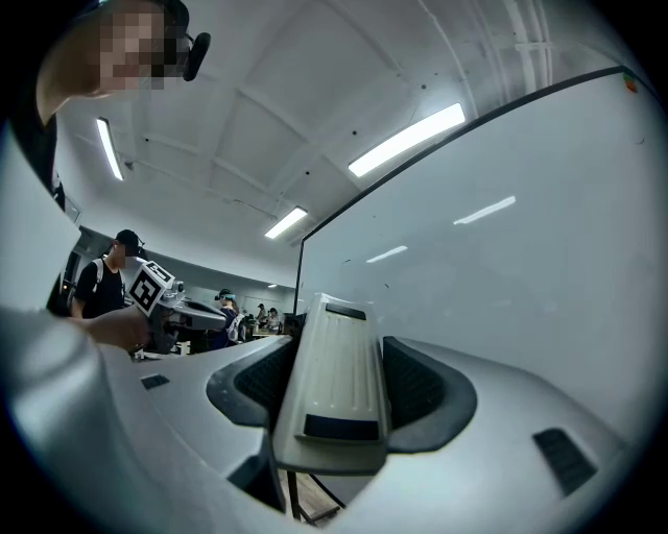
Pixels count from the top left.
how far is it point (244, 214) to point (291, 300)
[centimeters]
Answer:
About 333.0 centimeters.
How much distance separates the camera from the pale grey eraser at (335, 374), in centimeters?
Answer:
About 7.6 centimeters from the camera.
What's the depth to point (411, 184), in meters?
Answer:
I'd estimate 0.291 meters.
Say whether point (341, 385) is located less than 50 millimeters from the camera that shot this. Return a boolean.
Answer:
false
